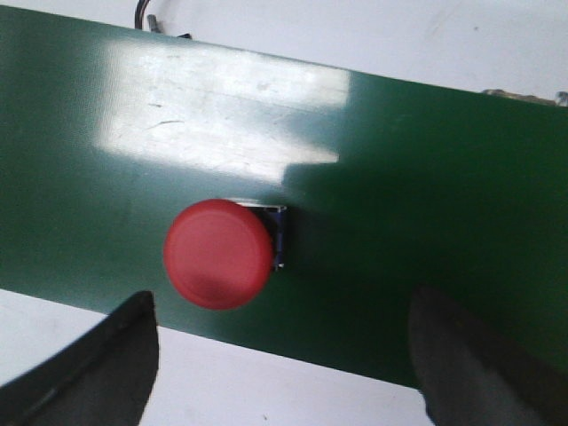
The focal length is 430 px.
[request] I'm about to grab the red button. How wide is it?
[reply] Around 3.5 cm
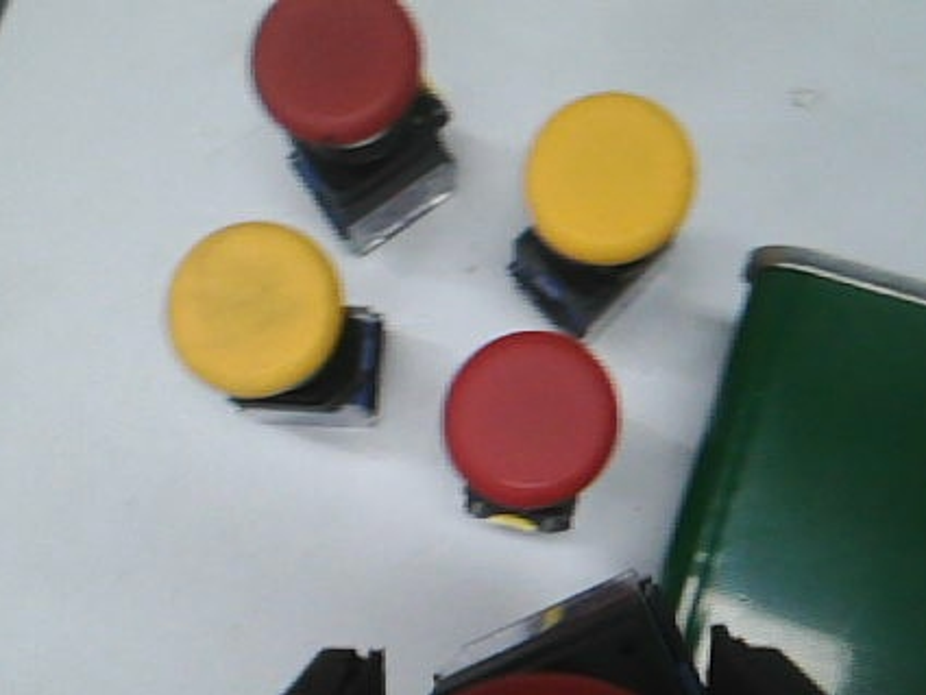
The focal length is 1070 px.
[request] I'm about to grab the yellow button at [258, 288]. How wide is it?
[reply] Around 3.7 cm
